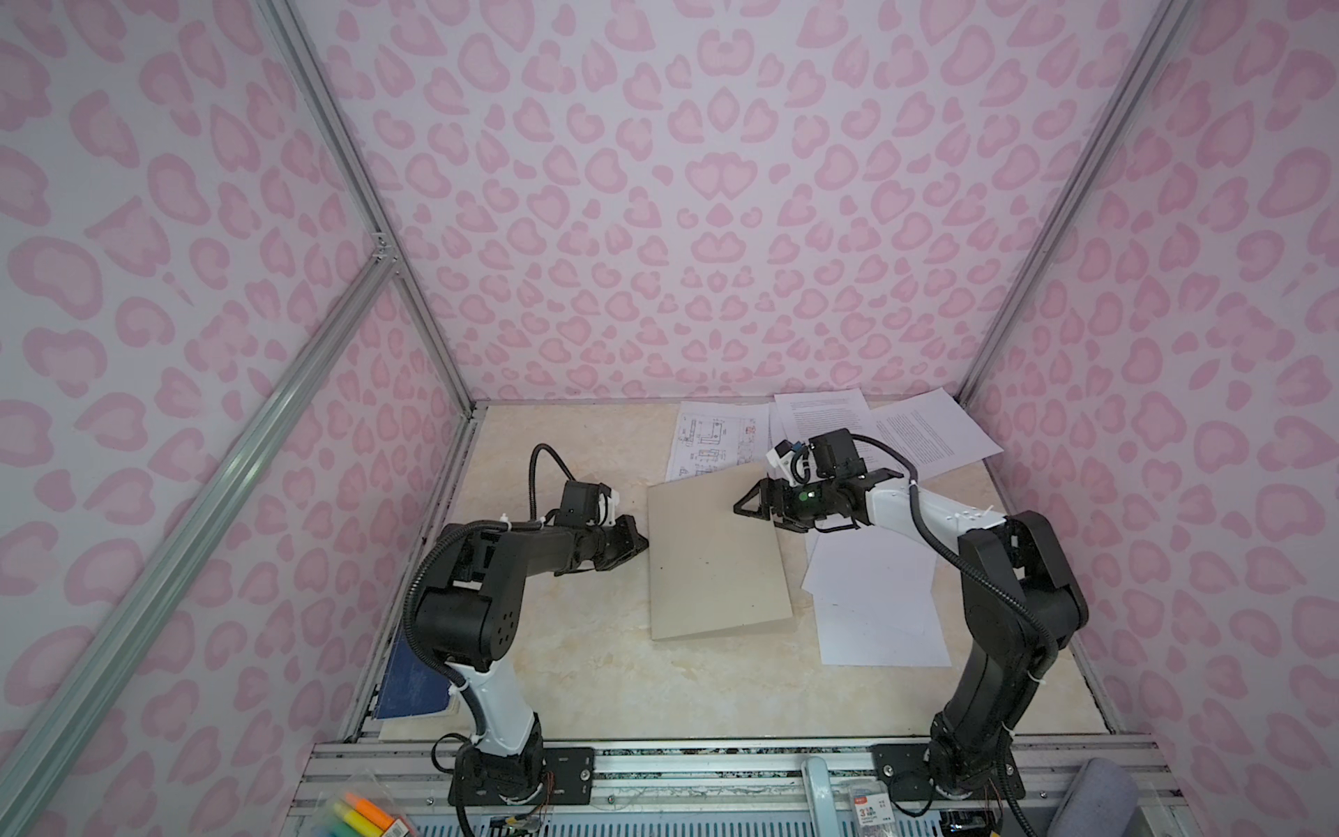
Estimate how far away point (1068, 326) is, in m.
0.943
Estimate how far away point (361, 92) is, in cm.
78.6
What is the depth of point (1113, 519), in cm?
85.4
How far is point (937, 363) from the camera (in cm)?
119.3
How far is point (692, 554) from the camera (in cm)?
97.0
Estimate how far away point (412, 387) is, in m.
1.068
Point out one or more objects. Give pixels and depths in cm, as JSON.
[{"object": "grey foam roll", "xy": [1103, 796], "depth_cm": 70.0}, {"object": "diagonal aluminium frame bar", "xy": [158, 572], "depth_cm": 53.3}, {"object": "aluminium base rail", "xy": [667, 786], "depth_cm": 74.0}]
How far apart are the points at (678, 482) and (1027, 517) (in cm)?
66.9
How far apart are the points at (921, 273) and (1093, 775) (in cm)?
85.4
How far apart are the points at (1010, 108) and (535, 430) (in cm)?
105.2
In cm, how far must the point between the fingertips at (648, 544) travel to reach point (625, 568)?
7.0
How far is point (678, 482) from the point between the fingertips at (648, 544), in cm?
16.0
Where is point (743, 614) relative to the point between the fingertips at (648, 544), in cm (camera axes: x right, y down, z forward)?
17.1, 10.6, -8.6
